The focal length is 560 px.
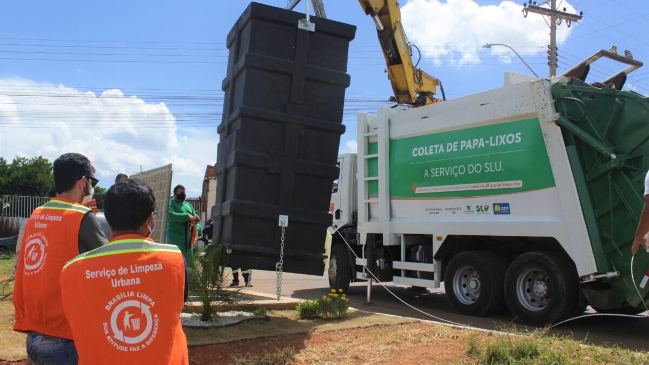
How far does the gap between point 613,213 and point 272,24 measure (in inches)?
171

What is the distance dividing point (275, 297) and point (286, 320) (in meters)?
1.82

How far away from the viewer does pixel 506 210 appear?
7250 mm

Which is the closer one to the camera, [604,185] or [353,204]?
[604,185]

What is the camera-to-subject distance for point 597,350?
14.9 feet

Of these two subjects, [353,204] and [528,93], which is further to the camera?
[353,204]

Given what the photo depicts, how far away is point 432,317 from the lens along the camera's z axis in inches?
304

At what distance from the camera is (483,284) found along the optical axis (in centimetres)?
748

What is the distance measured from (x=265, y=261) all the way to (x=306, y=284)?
21.7 feet

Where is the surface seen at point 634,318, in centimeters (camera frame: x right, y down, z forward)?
(434, 191, 791)

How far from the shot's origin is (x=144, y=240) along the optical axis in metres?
2.23

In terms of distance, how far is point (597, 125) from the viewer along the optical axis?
657 centimetres

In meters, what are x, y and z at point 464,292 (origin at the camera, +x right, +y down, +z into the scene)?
(1.96, 1.54, 7.91)

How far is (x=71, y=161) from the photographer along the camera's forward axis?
2.97 meters

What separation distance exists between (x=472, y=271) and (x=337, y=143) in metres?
2.84

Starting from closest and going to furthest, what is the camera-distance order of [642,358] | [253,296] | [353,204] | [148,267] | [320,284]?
[148,267]
[642,358]
[253,296]
[353,204]
[320,284]

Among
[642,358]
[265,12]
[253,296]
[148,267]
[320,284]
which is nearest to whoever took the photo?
[148,267]

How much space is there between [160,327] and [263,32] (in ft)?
15.0

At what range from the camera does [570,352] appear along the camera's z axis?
443 cm

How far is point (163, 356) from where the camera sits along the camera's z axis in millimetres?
2148

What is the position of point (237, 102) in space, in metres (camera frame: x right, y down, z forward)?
(-0.97, -0.89, 6.29)

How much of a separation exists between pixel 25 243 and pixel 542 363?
3486mm

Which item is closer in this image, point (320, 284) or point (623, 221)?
point (623, 221)
